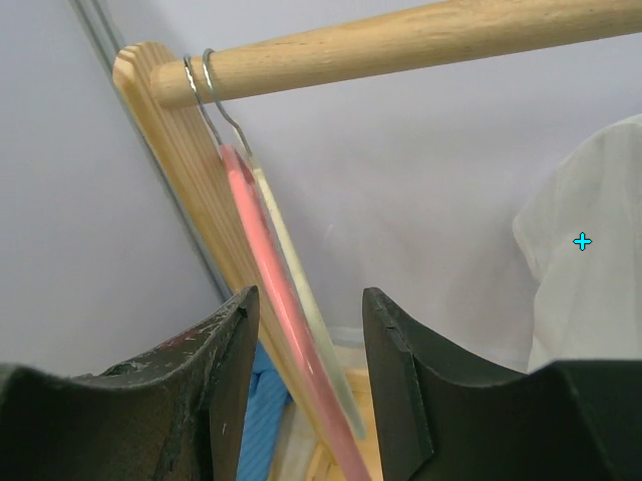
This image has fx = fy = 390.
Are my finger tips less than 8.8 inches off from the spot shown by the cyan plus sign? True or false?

false

